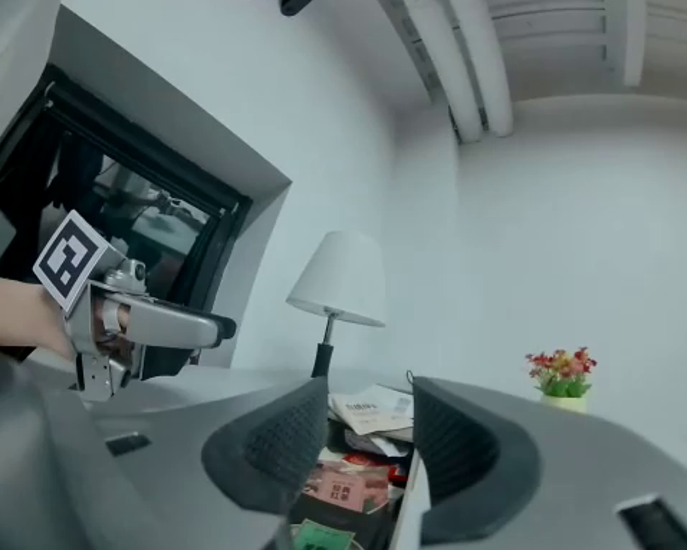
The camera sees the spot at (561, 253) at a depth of 0.76 m.
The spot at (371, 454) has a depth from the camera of 0.21 m.
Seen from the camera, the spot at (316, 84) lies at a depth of 0.79 m.
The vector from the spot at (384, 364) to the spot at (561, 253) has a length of 1.04 m.
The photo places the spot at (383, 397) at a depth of 0.32 m.
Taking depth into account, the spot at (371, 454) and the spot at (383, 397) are 0.12 m apart.
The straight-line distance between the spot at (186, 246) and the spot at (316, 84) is 0.88 m.
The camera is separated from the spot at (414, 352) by 0.89 m.
